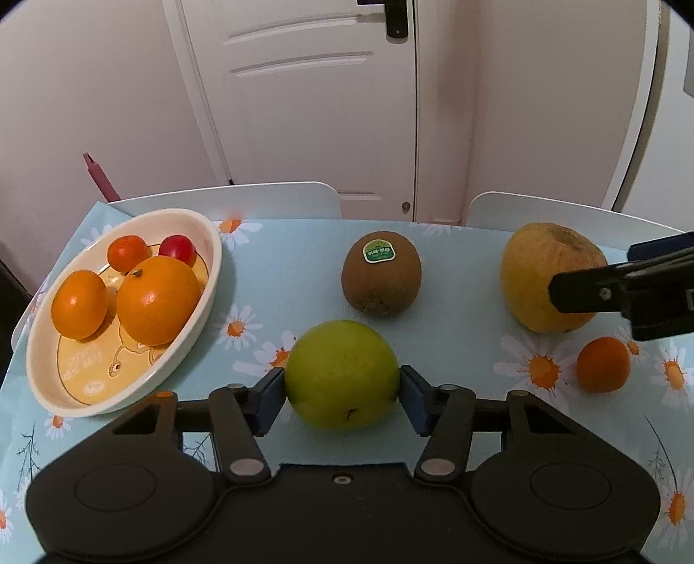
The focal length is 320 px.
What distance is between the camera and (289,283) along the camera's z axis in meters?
0.23

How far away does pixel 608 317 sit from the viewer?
185 millimetres

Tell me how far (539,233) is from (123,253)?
0.32 metres

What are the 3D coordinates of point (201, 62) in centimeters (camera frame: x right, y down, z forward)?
(-51.2, -86.0, 85.0)

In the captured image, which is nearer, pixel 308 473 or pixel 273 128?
pixel 308 473

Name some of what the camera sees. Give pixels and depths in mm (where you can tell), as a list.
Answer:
- kiwi (381, 272): 185 mm
- cream oval dish (52, 382)
- small orange (603, 365): 137 mm
- light blue daisy cloth (456, 347): 188 mm
- green round fruit (342, 374): 125 mm

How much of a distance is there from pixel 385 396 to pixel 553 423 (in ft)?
0.23

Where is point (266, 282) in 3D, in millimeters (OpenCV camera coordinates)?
(-56, -13, 235)

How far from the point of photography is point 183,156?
1.02 meters

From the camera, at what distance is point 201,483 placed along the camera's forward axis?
0.171 ft

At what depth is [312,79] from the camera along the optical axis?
89.7 cm

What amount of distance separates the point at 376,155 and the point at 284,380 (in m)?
1.13

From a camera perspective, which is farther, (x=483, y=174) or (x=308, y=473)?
(x=483, y=174)

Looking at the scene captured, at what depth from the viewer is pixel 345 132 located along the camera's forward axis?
1045mm

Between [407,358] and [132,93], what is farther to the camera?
[132,93]

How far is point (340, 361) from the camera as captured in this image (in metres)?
0.13

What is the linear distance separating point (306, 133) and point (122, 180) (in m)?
0.66

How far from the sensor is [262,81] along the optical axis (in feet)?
3.00
